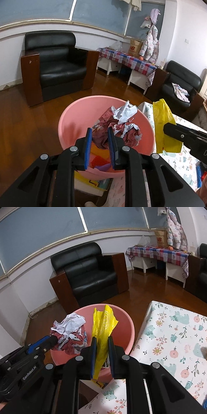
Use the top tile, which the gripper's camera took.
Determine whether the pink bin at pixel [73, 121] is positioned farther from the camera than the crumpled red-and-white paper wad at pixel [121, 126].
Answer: Yes.
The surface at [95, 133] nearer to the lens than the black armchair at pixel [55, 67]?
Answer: Yes.
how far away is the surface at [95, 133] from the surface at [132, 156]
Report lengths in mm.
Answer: 67 mm.
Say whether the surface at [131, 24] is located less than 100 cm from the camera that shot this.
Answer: No.
